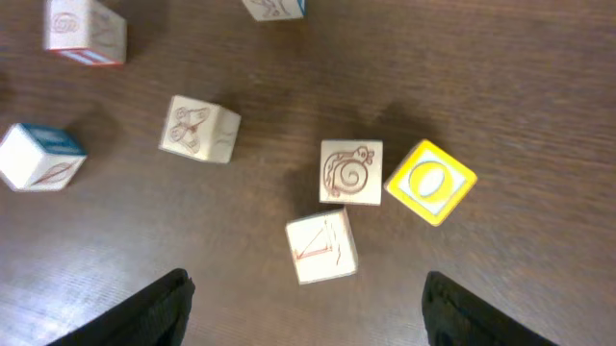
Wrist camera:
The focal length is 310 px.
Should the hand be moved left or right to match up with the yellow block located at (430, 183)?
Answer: Right.
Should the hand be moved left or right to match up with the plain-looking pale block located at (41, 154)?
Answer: Left.
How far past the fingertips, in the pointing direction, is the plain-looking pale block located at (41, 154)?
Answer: 10.6 centimetres.
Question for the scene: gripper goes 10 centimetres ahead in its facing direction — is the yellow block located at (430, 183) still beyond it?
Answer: No.
